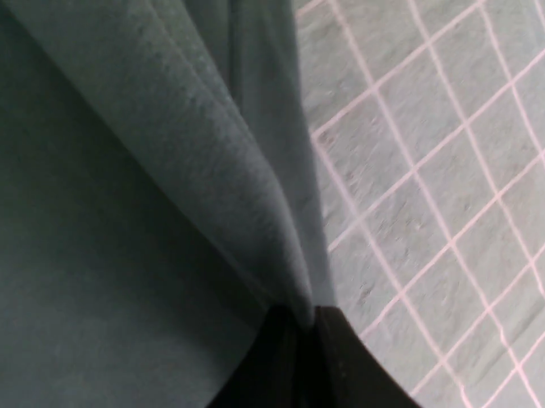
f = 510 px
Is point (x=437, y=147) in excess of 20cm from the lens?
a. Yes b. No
a
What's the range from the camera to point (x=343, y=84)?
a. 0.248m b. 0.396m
a
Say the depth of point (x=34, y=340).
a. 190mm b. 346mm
a
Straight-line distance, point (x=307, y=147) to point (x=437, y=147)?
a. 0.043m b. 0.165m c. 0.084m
c
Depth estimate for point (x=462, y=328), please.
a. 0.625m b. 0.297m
b
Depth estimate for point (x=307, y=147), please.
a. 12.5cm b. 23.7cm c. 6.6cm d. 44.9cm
b
